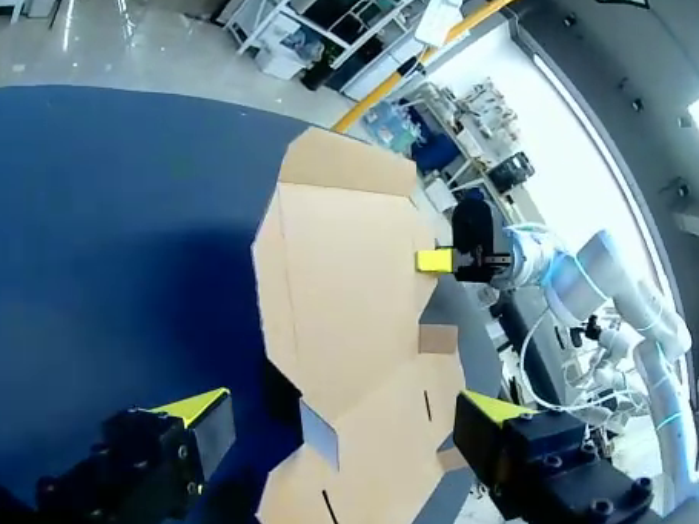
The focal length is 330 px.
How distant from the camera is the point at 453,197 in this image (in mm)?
3917

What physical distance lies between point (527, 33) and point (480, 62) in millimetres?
965

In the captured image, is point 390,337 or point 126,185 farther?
point 390,337

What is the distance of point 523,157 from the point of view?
372.9 cm

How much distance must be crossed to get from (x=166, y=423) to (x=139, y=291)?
18.8 centimetres

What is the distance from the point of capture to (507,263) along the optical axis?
35.9cm

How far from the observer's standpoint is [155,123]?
0.995ft

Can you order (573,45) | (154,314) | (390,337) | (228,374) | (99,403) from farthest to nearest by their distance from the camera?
(573,45), (390,337), (228,374), (154,314), (99,403)

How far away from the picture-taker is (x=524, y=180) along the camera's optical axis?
3.760 m

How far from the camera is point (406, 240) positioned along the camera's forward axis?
1.136 feet

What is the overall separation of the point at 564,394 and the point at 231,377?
67.18 inches

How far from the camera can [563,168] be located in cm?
363.7

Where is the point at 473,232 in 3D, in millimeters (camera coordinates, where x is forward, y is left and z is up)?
(413, -167, 41)

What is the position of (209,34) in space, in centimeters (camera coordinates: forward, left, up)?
(221.2, 124.8, 209.0)

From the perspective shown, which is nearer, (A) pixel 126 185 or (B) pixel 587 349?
(A) pixel 126 185

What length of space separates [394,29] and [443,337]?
3.953 m

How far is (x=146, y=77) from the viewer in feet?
4.559

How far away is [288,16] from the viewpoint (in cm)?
222.0

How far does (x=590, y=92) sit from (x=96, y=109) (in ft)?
16.289

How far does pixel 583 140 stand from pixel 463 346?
4563mm

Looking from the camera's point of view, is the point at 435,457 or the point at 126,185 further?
the point at 435,457

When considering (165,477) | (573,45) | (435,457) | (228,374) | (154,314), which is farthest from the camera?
(573,45)

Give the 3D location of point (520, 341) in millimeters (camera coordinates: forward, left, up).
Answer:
(1231, -737, -336)
